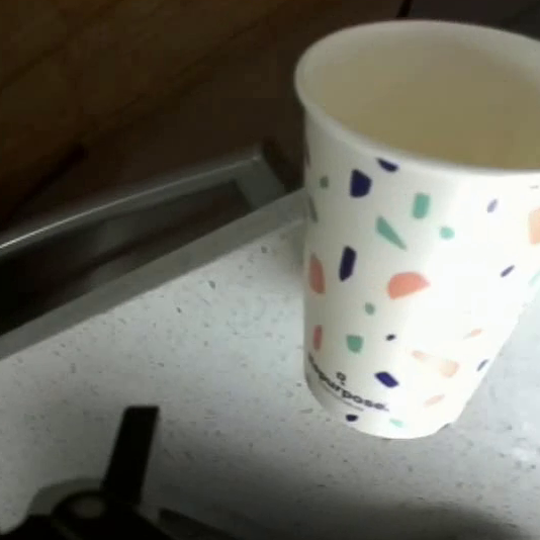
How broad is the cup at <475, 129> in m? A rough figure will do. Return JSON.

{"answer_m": 0.07}

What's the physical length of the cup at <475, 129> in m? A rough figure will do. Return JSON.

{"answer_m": 0.11}

